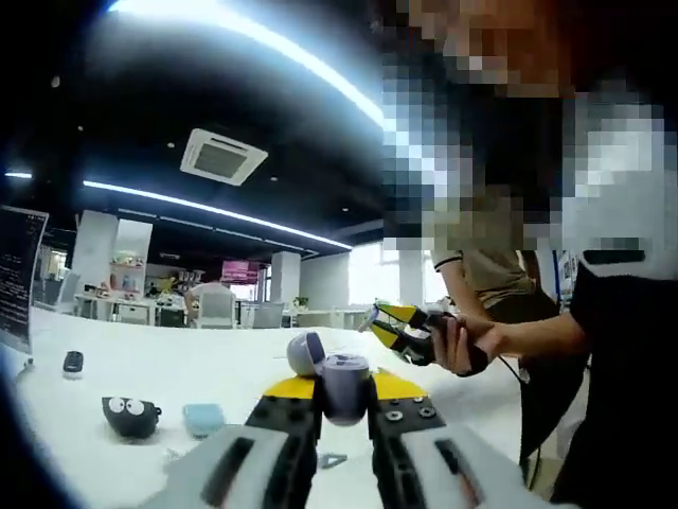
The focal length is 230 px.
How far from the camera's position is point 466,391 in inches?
11.96

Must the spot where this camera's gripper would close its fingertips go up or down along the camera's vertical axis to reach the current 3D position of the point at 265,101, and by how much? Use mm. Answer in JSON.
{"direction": "up", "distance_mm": 1656}

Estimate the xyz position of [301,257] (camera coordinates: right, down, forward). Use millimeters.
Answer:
(-1299, -369, 6836)

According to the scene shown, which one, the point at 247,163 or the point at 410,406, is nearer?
the point at 410,406

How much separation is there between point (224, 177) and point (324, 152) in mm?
1369

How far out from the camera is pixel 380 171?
2.892 metres

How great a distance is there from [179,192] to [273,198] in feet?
5.529

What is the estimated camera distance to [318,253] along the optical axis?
6.595 metres

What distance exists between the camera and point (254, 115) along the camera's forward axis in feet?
5.704

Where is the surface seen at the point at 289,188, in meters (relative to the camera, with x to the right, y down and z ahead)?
(-0.834, -1.258, 3.250)

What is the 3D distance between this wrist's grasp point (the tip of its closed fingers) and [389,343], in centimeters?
15.6

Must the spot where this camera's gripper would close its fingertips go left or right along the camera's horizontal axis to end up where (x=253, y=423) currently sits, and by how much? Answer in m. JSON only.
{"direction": "left", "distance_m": 0.029}

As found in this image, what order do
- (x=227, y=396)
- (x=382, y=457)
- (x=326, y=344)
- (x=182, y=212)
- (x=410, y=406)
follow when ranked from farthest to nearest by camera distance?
(x=182, y=212)
(x=326, y=344)
(x=227, y=396)
(x=410, y=406)
(x=382, y=457)

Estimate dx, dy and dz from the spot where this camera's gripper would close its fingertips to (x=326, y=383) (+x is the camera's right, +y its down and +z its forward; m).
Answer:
(-0.005, 0.004, -0.028)

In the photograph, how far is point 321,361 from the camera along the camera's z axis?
0.106 meters

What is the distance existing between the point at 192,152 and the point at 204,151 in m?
0.168

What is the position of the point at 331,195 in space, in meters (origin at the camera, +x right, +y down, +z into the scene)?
(-0.202, -1.211, 3.546)

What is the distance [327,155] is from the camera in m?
2.547

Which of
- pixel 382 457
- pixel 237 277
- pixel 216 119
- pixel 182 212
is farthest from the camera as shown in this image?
pixel 182 212

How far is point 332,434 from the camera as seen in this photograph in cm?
21.2

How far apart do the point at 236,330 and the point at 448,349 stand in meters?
1.034

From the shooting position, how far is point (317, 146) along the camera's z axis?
2371mm

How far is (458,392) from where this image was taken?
306 mm

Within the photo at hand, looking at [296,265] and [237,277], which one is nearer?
[237,277]

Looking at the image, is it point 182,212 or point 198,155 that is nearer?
point 198,155

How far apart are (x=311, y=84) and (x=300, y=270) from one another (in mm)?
5754

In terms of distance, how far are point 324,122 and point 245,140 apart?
34.93 inches
